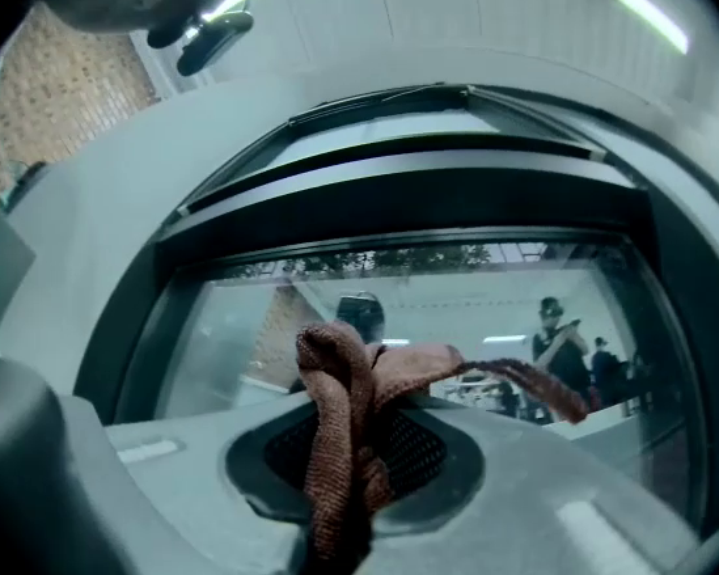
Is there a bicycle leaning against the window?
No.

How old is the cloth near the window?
Can't tell from the photo.

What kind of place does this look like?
It looks like an indoor space with pale walls, a dark-framed window and strip lights overhead.

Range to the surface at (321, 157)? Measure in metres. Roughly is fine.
~0.26 metres

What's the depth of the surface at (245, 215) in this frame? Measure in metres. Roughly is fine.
~0.25 metres

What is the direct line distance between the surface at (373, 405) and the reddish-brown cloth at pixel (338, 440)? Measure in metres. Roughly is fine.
~0.02 metres

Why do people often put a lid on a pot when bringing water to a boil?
A lid traps heat and steam, so the water boils faster and uses less energy.

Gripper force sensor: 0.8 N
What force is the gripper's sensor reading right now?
0.8 N

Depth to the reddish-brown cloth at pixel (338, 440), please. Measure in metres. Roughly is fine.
~0.07 metres

